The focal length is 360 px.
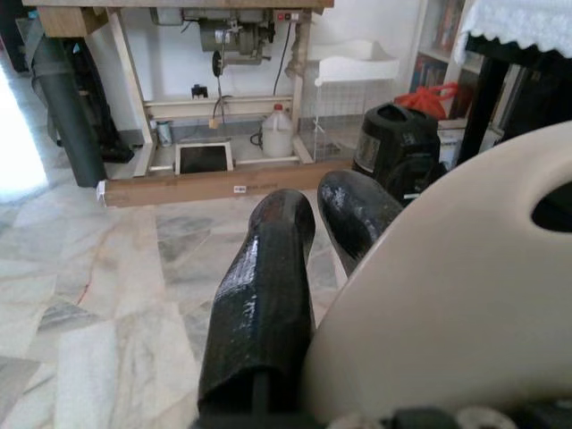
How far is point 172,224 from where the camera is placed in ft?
4.376

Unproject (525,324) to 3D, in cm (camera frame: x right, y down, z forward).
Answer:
(5.2, 2.6, 7.9)

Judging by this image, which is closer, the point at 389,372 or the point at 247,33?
the point at 389,372

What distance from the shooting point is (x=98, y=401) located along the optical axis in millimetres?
806

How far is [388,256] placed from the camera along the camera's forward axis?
0.299 ft

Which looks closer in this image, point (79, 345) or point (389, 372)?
point (389, 372)

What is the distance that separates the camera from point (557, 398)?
7.9 cm

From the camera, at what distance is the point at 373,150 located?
119.8 cm

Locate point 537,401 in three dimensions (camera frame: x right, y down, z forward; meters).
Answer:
(0.055, 0.042, 0.079)

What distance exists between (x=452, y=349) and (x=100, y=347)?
102.5 centimetres

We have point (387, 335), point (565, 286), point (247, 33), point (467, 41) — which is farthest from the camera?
point (247, 33)

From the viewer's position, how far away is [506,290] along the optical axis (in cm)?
8.3

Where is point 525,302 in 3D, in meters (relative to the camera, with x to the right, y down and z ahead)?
(0.053, 0.021, 0.080)

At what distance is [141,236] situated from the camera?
1.273m

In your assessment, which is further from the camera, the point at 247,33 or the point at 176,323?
the point at 247,33

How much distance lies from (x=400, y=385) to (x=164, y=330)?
989 mm

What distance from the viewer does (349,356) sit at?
0.084 meters

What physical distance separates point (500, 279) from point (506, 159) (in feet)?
0.096

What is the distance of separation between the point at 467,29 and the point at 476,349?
1.207m

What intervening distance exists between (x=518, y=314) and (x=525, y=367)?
0.011 m

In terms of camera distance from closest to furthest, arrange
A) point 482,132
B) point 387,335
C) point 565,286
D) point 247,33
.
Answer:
point 565,286, point 387,335, point 482,132, point 247,33

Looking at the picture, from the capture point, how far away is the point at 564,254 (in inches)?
2.72
